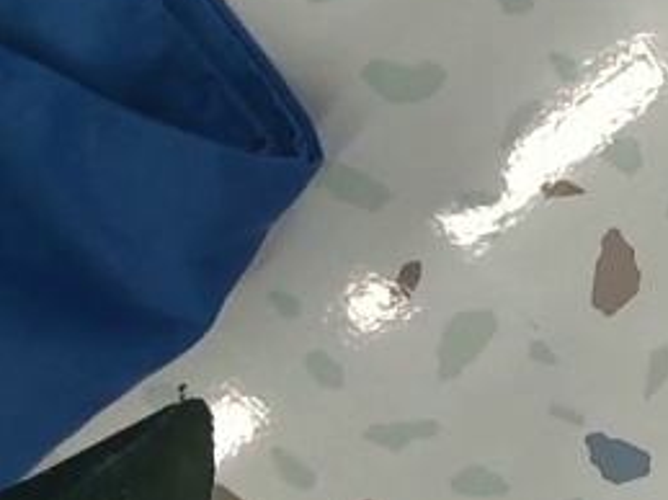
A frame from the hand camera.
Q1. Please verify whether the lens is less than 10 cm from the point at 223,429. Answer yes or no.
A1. No.

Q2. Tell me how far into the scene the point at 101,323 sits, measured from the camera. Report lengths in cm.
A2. About 22.0 cm from the camera.

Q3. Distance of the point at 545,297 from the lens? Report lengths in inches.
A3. Depth: 10.0 in.

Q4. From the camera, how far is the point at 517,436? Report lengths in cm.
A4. 26.5 cm.

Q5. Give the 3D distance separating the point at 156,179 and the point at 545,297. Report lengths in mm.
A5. Roughly 99 mm in a straight line.

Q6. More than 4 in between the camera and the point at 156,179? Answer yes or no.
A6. Yes.

